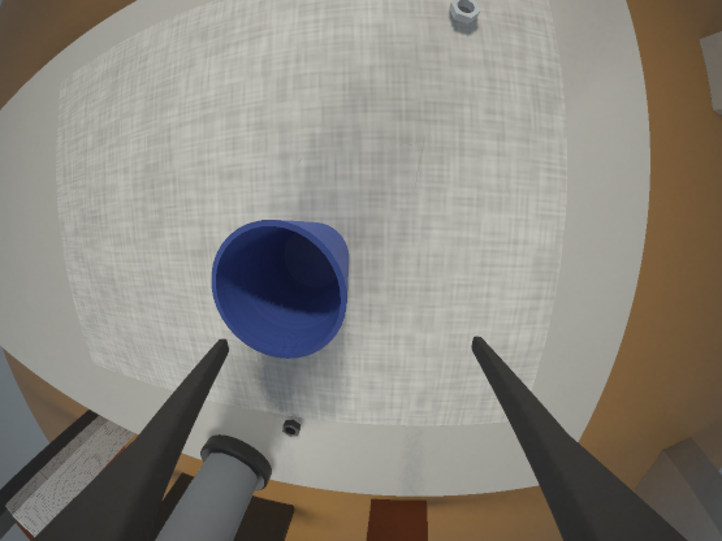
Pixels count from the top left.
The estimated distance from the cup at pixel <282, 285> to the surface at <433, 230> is 11.3cm.
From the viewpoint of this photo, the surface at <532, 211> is 19.5cm away.
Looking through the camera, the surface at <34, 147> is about 22.5cm away.
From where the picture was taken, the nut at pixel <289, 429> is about 27.1cm away.
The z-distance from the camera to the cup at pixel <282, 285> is 20.9cm.
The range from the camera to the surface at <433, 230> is 20.7cm.
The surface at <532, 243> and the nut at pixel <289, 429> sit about 27.7cm from each other.
